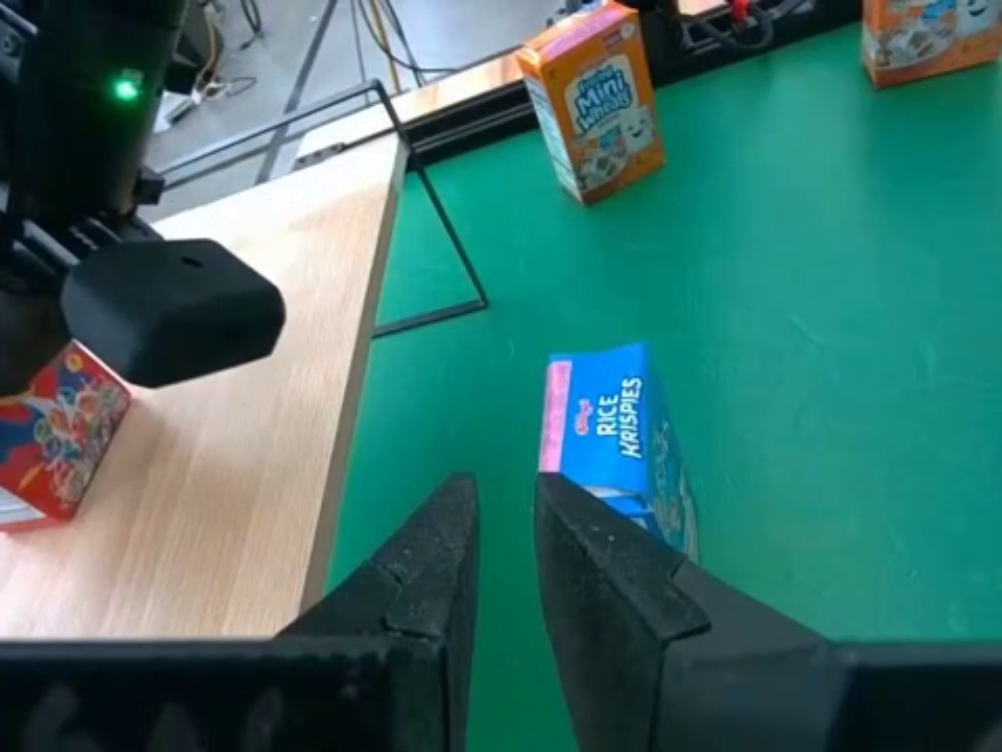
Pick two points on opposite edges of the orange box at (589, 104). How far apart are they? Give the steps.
Physical span: about 7.9 cm
Edges: (539, 122), (649, 85)
Apparent span = sqrt((649 - 539)^2 + (122 - 85)^2) = 116 px
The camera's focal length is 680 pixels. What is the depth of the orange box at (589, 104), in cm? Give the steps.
Depth = focal length * physical span / apparent span = 680 * 7.9 / 116 = 46.3 cm
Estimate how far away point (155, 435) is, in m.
0.305
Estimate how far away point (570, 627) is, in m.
0.084
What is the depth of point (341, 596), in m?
0.066
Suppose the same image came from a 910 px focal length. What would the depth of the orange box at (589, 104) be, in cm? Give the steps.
Depth = focal length * physical span / apparent span = 910 * 7.9 / 116 = 62.0 cm
